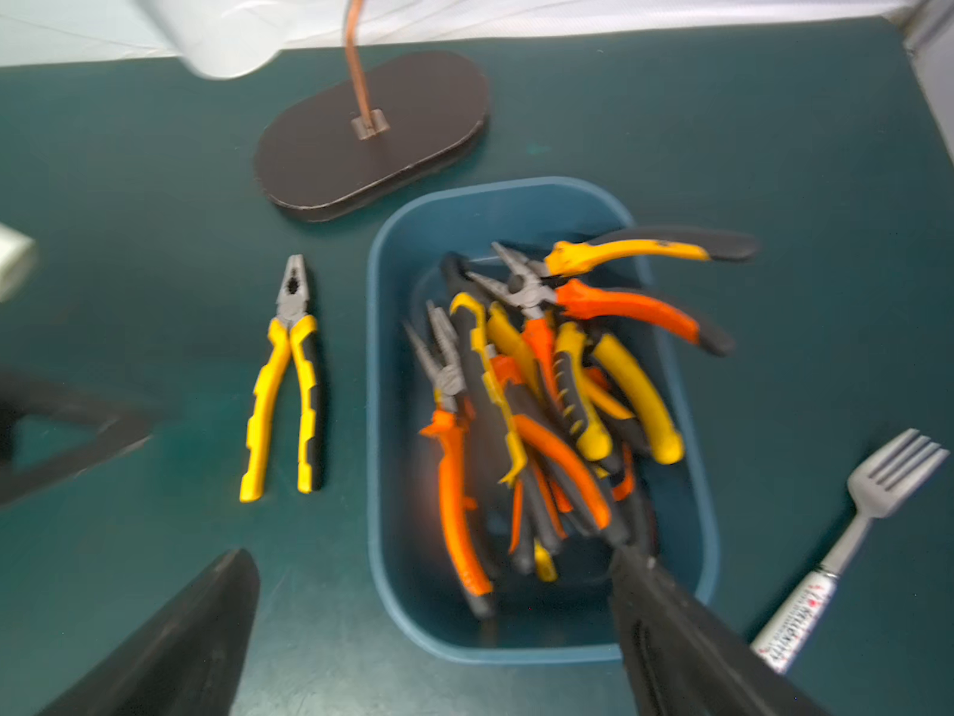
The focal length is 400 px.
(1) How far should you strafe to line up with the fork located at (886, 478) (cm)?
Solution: 27.7 centimetres to the right
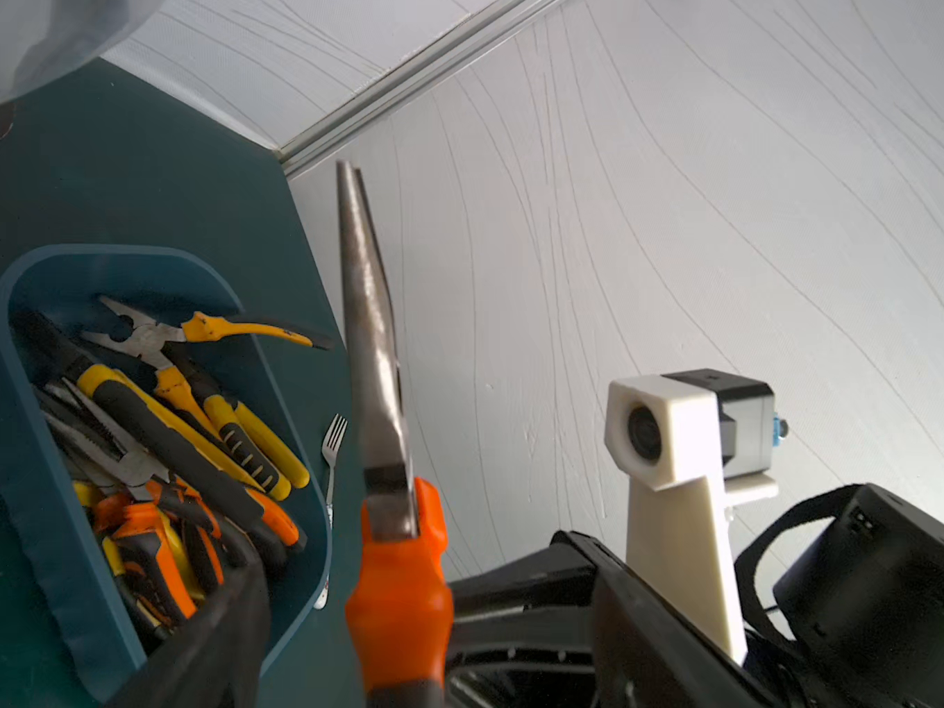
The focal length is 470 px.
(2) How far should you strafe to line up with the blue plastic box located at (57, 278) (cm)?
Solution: 20.7 centimetres to the left
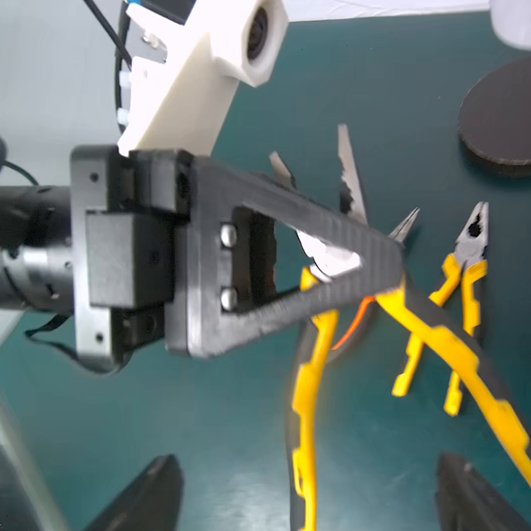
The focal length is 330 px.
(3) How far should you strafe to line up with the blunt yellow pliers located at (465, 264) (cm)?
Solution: 13.8 centimetres to the right
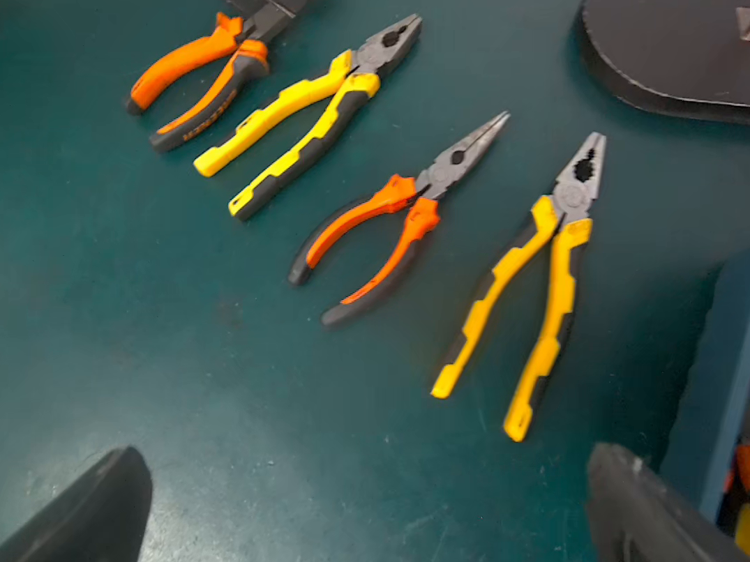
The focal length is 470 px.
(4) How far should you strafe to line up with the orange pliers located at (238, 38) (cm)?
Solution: 9.2 centimetres to the left
